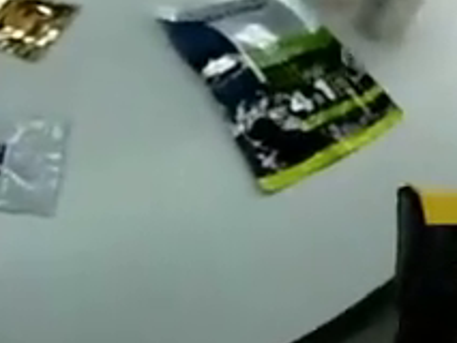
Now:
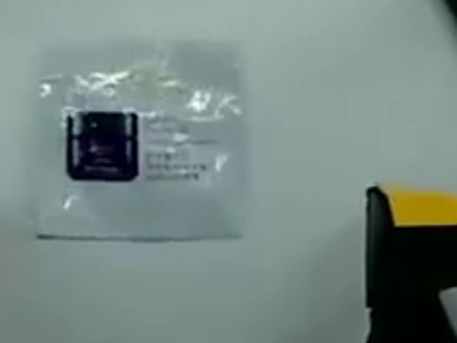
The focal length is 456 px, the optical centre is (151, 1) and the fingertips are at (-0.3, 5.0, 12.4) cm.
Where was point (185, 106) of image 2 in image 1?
[47, 135]
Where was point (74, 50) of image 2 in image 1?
out of view
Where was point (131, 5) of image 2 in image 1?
[17, 95]
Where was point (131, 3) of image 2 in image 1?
[18, 94]
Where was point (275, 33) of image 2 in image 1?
[97, 120]
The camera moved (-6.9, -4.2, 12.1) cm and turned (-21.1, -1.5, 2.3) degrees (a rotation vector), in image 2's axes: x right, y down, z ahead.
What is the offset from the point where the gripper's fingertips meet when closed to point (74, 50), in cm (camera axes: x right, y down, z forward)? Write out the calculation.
In image 1: out of view, so can't triangulate
Depth: about 15.2 cm
Right of the camera = (x - centre x) * depth / focal length = (74 - 151) * 15.2 / 456 = -2.6 cm
Down from the camera = (y - centre y) * depth / focal length = (50 - 1) * 15.2 / 456 = 1.6 cm
From the fingertips = (right, down, depth) - fingertips = (-2.6, 1.6, 15.2) - (-0.3, 5.0, 12.4) = (-2.3, -3.4, 2.8) cm
Between the fingers? no
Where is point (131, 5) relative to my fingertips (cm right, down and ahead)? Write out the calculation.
In image 1: (17, 95)
Lens distortion: too large to triangulate
Depth: about 16.0 cm
Right of the camera = (x - centre x) * depth / focal length = (131 - 151) * 16.0 / 456 = -0.7 cm
Down from the camera = (y - centre y) * depth / focal length = (5 - 1) * 16.0 / 456 = 0.1 cm
From the fingertips = (right, down, depth) - fingertips = (-0.7, 0.1, 16.0) - (-0.3, 5.0, 12.4) = (-0.4, -4.9, 3.6) cm
Between the fingers? no
